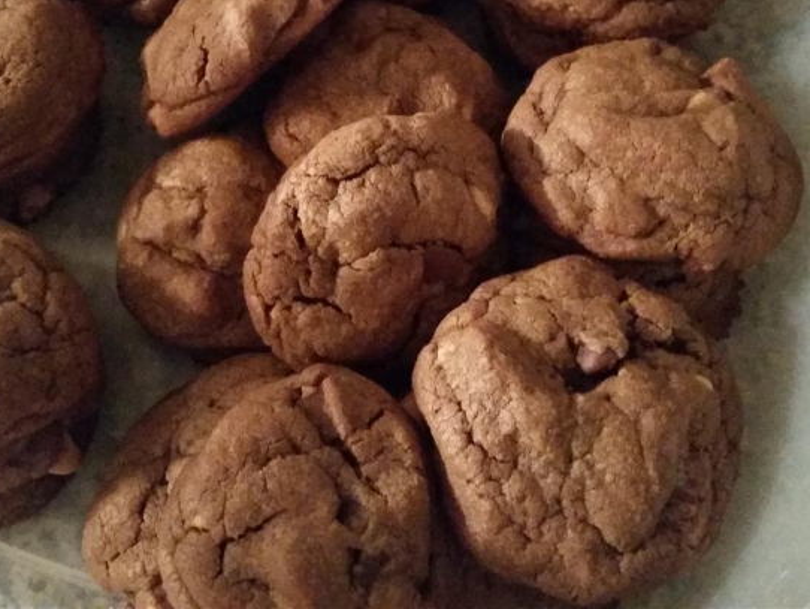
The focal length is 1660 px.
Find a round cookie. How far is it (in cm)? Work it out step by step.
Pixel: (582, 431)
Edges: (492, 282), (665, 578)
Size in pixels = sqrt((665 - 492)^2 + (578 - 282)^2) = 343 px
Physical size: about 6.4 cm
Distance = focal length * physical size / size in pixels = 1660 * 6.4 / 343 = 31.0 cm
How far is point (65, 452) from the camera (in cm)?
33.9
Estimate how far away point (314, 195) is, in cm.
32.5
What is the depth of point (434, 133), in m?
0.333
